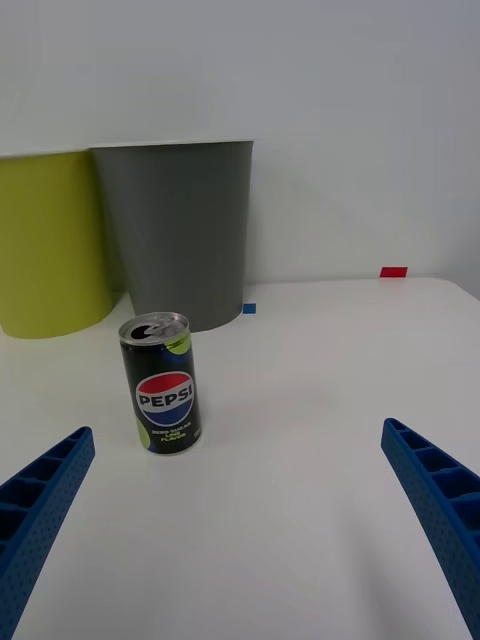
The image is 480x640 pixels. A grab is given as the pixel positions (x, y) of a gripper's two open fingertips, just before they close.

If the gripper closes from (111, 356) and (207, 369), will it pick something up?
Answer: Yes

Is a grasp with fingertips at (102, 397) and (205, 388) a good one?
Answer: No

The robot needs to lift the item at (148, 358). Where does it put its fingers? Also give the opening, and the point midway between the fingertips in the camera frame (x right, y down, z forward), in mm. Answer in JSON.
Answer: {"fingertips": [[109, 369], [205, 353]], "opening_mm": 73, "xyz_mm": [-59, 30, 303]}

